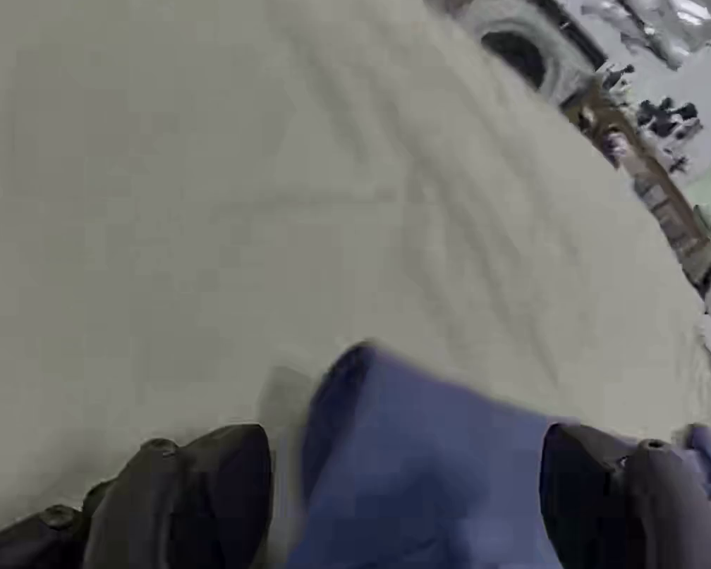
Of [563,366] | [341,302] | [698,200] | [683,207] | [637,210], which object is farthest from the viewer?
[698,200]

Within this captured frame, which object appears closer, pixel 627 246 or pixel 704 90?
pixel 627 246

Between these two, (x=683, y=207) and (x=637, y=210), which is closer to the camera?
(x=637, y=210)

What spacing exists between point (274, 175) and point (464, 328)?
0.434 ft

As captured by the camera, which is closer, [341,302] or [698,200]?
[341,302]

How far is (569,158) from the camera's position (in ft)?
2.167

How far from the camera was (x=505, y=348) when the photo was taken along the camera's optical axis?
23.3 cm

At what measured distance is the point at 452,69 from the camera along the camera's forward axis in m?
0.479

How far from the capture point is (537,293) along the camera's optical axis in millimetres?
292

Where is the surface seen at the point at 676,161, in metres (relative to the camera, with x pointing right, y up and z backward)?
(3.725, 1.378, -3.523)

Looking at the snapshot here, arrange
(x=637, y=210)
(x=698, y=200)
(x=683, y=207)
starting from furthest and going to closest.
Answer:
(x=698, y=200)
(x=683, y=207)
(x=637, y=210)

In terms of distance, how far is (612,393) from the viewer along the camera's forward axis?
0.964 feet

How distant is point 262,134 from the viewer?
0.201 m

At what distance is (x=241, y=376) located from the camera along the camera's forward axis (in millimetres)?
138

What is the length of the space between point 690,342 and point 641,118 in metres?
5.105

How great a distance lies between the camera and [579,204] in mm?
513

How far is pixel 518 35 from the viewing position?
4.192 ft

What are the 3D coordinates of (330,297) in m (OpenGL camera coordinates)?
(-0.011, -0.006, -0.178)

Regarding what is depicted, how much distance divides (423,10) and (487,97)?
295 millimetres

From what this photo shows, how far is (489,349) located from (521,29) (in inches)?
60.79

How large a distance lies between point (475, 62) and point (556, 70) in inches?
41.86

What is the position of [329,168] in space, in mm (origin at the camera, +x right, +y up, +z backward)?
(-15, 65, -218)

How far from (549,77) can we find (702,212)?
4.224 meters
